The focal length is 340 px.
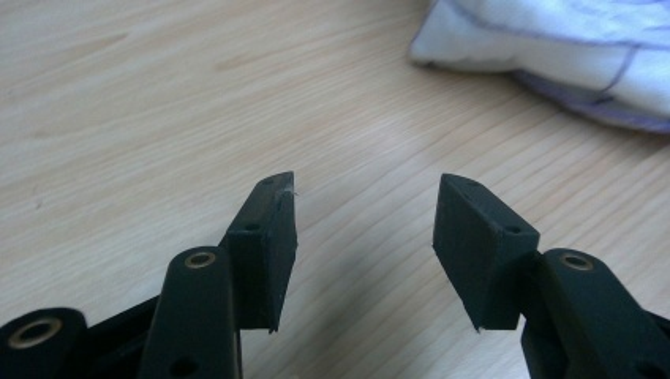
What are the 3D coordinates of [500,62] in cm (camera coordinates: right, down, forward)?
(7.8, -6.1, 16.2)

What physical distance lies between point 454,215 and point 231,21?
0.182m

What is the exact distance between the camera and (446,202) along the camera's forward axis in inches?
3.78

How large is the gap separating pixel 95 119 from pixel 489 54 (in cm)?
19.3

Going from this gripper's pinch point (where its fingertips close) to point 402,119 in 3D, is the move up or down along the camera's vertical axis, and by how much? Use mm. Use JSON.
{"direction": "up", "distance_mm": 42}

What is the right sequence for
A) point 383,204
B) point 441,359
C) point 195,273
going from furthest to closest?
point 383,204 → point 441,359 → point 195,273

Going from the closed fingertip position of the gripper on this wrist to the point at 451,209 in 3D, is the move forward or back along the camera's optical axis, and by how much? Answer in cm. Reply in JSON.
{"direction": "back", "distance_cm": 2.0}

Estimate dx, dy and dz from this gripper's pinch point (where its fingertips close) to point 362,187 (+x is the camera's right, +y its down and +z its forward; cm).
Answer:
(0.2, -0.9, 3.7)

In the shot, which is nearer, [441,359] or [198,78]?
[441,359]

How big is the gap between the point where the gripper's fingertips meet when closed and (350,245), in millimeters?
28

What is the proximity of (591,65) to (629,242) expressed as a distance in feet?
0.246

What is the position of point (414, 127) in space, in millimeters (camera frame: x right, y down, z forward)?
(38, -30, 166)

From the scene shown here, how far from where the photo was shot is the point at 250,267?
74 mm

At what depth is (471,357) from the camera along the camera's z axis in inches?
4.64

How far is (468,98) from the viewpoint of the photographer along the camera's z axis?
6.87 inches

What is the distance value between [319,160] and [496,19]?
0.328 ft

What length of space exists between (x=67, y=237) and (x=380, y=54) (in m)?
0.172

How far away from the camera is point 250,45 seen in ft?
0.637

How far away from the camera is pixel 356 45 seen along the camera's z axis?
0.635 feet

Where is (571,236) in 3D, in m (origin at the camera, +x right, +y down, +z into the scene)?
(0.096, 0.019, 0.139)

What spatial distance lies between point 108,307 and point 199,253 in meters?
0.085

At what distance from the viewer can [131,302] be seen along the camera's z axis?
12.7 cm

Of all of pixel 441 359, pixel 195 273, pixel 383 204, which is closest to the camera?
pixel 195 273

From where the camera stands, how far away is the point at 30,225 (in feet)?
0.466

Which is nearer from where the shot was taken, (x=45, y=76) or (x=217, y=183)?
(x=217, y=183)

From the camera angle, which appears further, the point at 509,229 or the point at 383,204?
the point at 383,204

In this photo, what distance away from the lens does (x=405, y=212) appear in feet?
0.474
